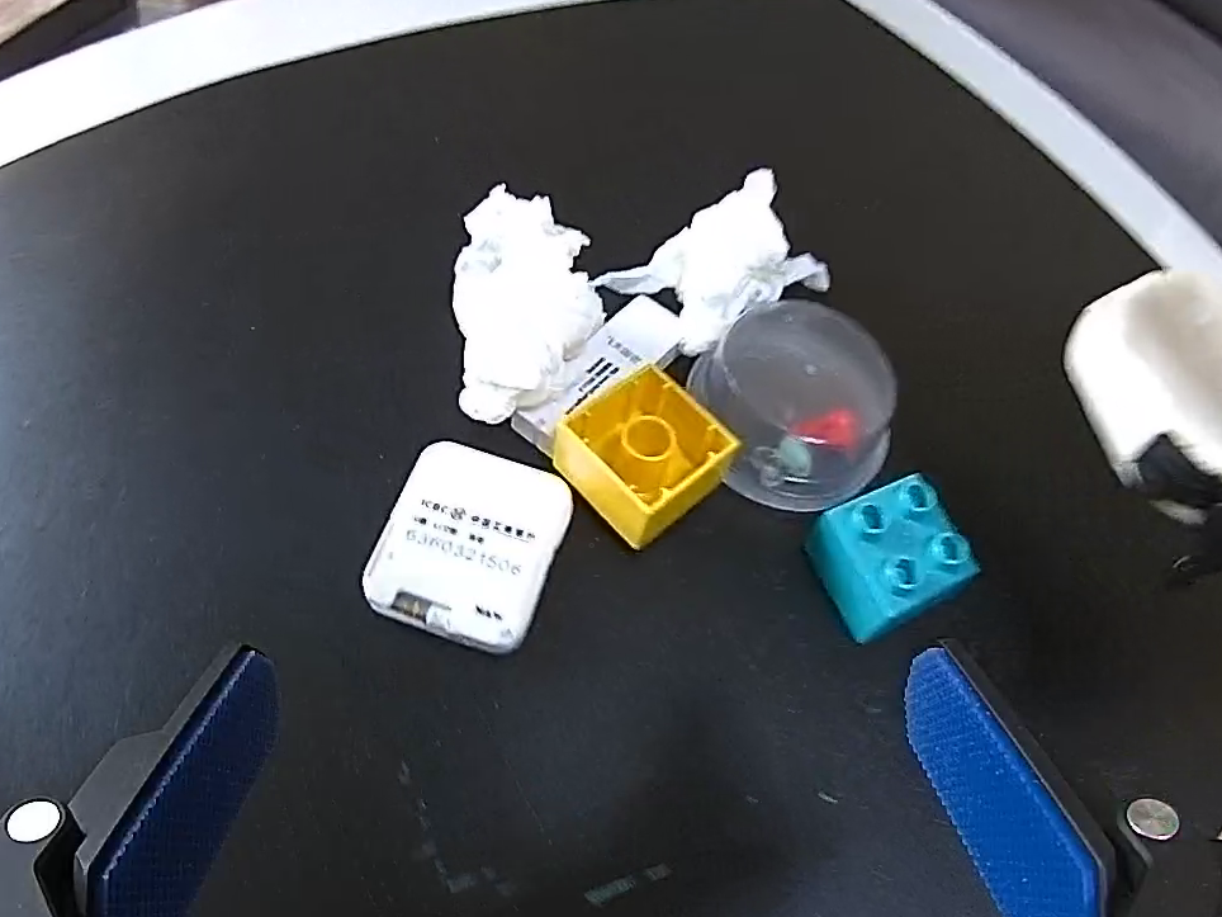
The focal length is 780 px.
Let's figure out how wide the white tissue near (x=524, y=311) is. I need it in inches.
1.5 in
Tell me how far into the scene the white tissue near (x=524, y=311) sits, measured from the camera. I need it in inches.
7.3 in
